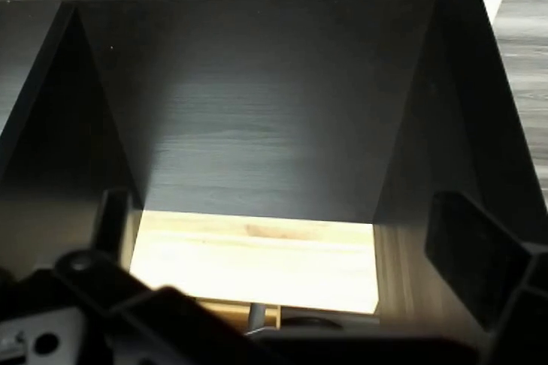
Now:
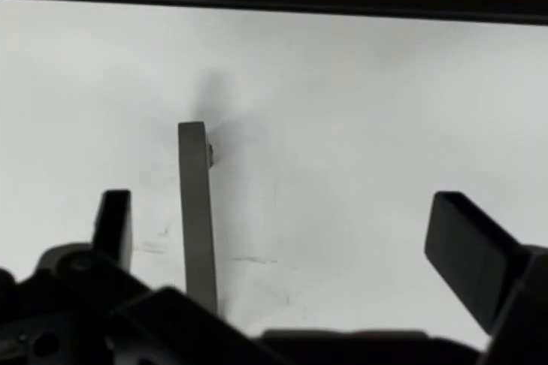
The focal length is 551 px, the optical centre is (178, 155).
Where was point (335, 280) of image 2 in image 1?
out of view
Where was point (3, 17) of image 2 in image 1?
out of view
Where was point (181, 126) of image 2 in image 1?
out of view
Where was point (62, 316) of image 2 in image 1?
on the gripper
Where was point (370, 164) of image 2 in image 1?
out of view
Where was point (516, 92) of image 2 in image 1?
out of view
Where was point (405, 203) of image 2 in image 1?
out of view
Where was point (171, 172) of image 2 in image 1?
out of view
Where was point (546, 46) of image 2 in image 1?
out of view
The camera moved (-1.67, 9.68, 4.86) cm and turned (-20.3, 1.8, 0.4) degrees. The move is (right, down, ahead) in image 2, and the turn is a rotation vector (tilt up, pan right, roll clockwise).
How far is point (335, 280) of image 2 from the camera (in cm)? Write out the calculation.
In image 1: out of view, so can't triangulate
Estimated depth ~ 23.7 cm
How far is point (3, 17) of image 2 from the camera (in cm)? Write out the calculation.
In image 1: out of view, so can't triangulate
Estimated depth ~ 29.6 cm
